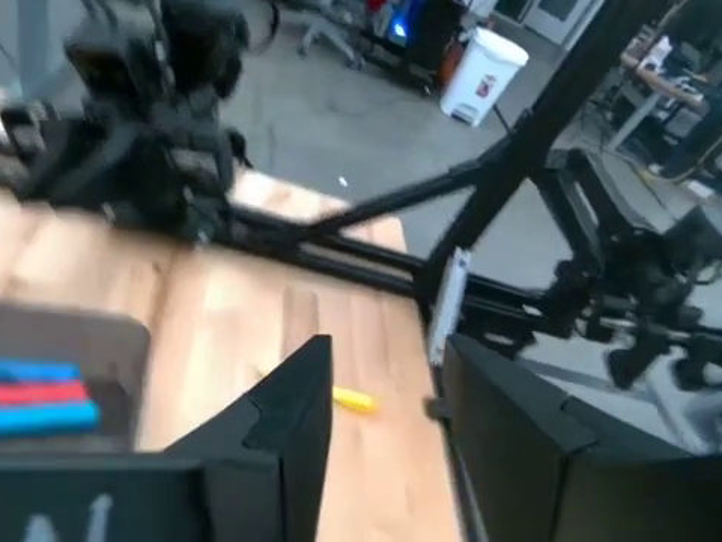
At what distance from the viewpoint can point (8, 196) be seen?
525 millimetres

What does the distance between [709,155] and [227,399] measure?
5847 millimetres

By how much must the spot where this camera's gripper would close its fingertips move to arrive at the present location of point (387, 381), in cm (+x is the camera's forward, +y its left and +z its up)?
(46.5, -2.3, -11.0)

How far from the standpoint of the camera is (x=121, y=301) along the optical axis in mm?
497

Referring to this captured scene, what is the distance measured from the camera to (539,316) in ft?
2.546

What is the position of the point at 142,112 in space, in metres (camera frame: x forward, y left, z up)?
(0.349, 0.159, 0.115)

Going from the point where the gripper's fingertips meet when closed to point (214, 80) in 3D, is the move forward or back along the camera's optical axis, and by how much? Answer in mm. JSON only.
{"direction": "forward", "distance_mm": 305}

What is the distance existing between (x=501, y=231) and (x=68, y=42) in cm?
279.2

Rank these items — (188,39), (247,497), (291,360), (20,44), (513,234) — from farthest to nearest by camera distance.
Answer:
(513,234), (20,44), (188,39), (291,360), (247,497)

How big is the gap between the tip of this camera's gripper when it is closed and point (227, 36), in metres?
0.366

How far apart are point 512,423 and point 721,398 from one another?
181.3 centimetres

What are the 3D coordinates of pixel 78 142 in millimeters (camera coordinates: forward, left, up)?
(345, 204, 93)

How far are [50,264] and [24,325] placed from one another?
0.145 metres

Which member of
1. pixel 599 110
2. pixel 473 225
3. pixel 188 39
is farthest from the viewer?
pixel 599 110

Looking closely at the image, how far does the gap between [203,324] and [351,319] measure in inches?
7.30

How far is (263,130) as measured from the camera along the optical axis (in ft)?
8.475

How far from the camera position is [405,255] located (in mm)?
727

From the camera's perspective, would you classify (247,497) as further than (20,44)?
No

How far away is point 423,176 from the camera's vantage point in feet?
9.738

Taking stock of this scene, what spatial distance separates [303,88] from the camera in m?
3.125

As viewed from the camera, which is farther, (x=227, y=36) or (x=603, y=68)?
(x=603, y=68)

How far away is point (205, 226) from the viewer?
585 millimetres

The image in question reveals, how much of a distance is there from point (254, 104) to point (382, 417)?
2.537m

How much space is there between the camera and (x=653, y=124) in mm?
5094

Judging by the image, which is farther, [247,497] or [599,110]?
[599,110]

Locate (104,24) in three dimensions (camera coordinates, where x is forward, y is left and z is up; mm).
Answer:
(332, 178, 171)

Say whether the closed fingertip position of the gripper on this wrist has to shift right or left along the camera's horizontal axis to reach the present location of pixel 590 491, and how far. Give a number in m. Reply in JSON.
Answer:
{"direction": "right", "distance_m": 0.018}
